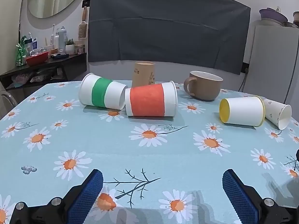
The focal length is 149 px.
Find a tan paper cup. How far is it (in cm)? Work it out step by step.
Location: (143, 74)
Edges: (132, 74), (154, 74)
Apparent size = 154 - 132 = 22 px
True size ≈ 5.4 cm
Depth = focal length · true size / apparent size = 149 · 5.4 / 22 = 36.6 cm
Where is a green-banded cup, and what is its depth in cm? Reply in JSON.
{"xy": [102, 92], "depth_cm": 26.9}
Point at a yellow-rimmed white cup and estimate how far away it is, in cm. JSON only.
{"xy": [242, 111], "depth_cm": 27.6}
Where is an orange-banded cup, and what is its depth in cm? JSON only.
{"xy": [151, 103], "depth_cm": 25.6}
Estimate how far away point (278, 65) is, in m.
0.69
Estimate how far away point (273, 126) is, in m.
0.34
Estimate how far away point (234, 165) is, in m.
0.20
